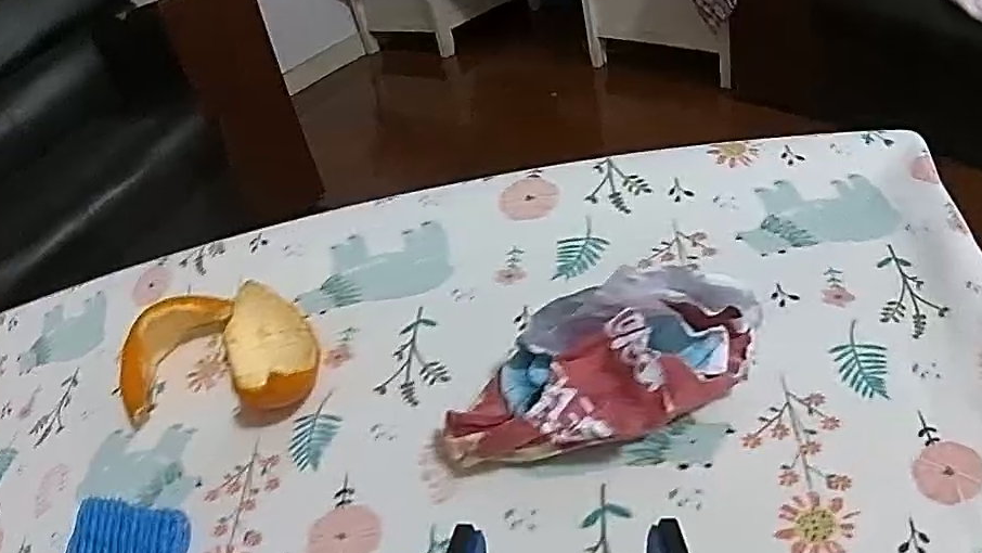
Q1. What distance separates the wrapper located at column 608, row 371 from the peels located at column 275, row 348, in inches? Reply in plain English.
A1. Going straight from the wrapper located at column 608, row 371 to the peels located at column 275, row 348 covers 4.9 in.

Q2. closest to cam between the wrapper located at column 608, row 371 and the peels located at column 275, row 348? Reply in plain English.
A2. Looking at the wrapper located at column 608, row 371 and the peels located at column 275, row 348, the camera sits closer to the wrapper.

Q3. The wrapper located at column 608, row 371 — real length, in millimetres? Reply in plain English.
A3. The physical length of the wrapper located at column 608, row 371 comes to roughly 100 mm.

